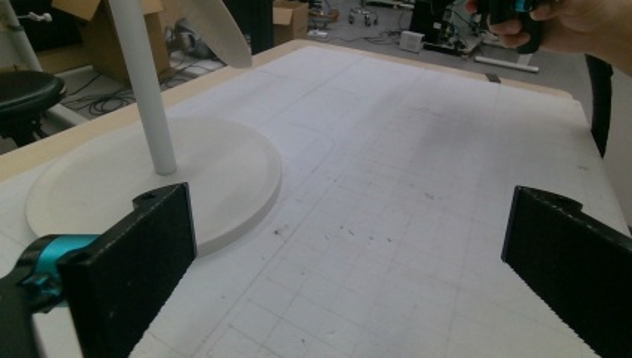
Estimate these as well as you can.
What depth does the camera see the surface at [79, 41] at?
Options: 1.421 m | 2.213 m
2.213 m
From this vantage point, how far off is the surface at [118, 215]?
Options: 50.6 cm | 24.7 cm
24.7 cm
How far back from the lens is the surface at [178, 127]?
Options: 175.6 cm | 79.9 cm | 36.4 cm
36.4 cm
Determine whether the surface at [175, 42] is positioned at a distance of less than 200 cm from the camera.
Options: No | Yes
No
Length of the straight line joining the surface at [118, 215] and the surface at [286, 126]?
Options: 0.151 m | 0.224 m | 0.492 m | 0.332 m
0.224 m
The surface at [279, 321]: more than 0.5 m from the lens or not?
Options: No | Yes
No
